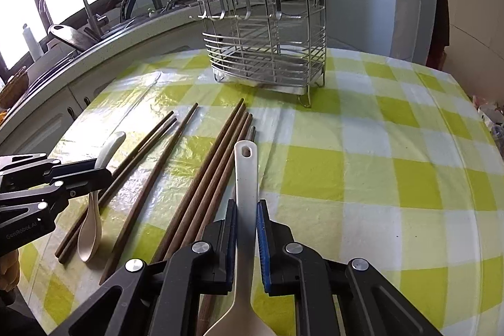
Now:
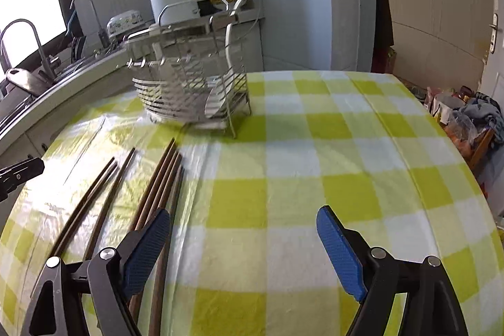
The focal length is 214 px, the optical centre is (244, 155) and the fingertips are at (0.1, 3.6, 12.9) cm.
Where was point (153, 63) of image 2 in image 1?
[234, 16]
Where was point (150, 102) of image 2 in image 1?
[221, 58]
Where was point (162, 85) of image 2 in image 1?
[240, 41]
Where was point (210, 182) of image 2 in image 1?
[284, 147]
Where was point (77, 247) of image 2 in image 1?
[122, 202]
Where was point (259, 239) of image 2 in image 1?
[335, 211]
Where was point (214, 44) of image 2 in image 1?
[307, 8]
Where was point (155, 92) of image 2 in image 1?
[227, 48]
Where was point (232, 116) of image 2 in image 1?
[309, 83]
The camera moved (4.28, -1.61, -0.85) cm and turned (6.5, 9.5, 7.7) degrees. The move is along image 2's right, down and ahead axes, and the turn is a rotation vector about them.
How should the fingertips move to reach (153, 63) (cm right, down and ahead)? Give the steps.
Match in image 1: (234, 16)
Lens distortion: too large to triangulate
Depth by eye ~ 21.8 cm
Right of the camera ~ -10.7 cm
Down from the camera ~ -10.8 cm
From the fingertips = (right, down, depth) - fingertips = (-10.7, -10.8, 21.8) - (0.1, 3.6, 12.9) = (-10.8, -14.4, 8.9) cm
Is that point where the fingertips would close? no
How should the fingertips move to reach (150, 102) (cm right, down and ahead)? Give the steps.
Match in image 1: (221, 58)
Lens distortion: too large to triangulate
Depth by eye ~ 28.6 cm
Right of the camera ~ -13.8 cm
Down from the camera ~ -7.7 cm
From the fingertips = (right, down, depth) - fingertips = (-13.8, -7.7, 28.6) - (0.1, 3.6, 12.9) = (-13.9, -11.3, 15.7) cm
Is that point where the fingertips would close? no
